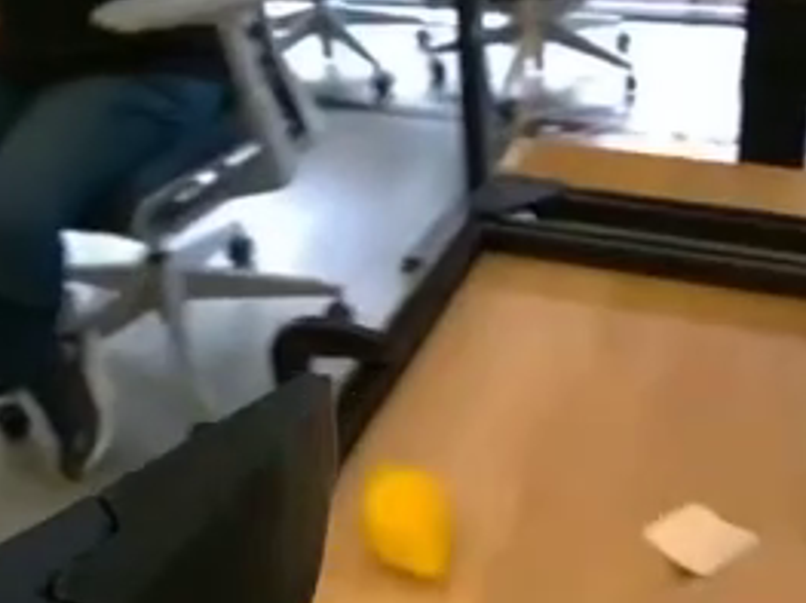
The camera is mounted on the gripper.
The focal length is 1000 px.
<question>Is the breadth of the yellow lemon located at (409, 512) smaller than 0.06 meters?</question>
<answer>Yes.</answer>
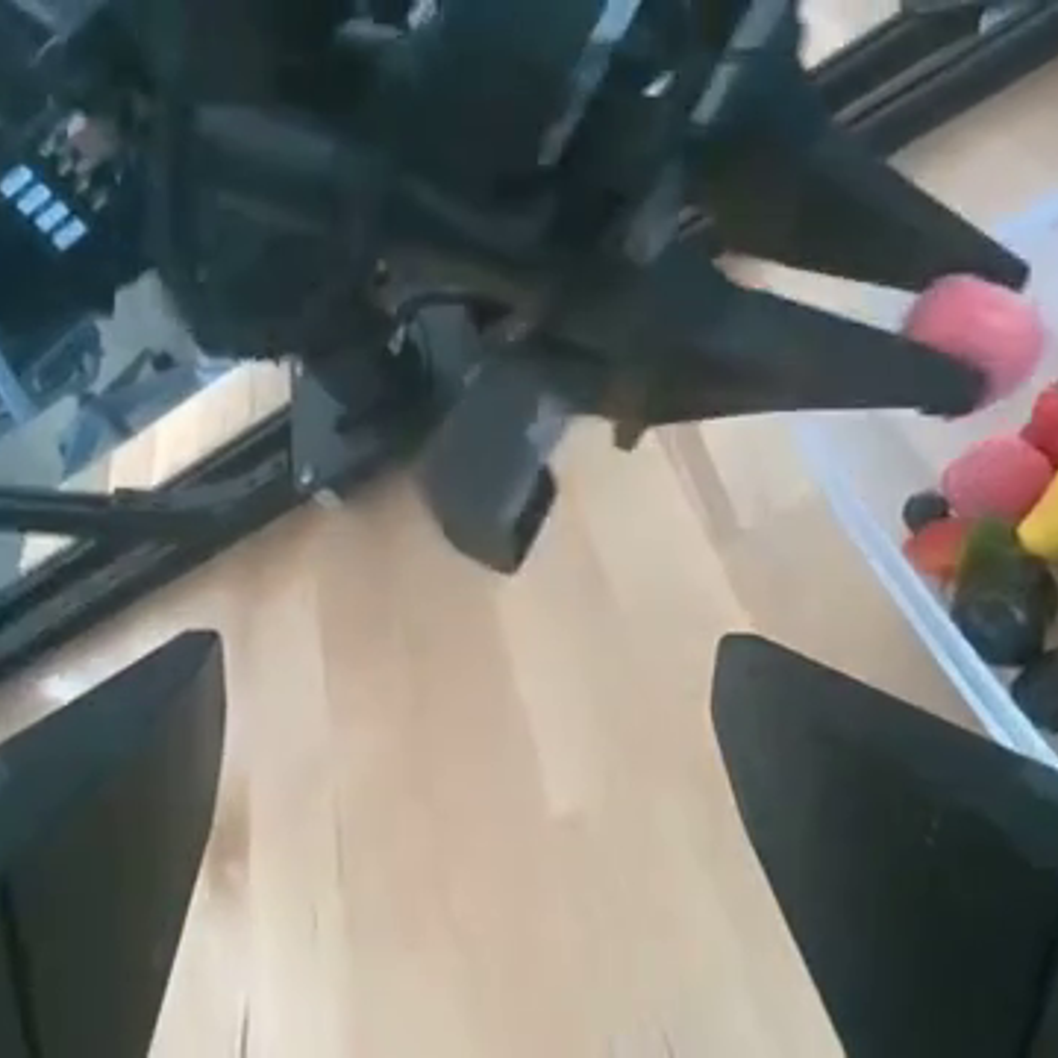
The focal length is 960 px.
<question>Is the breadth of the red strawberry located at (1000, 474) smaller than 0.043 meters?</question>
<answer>Yes.</answer>
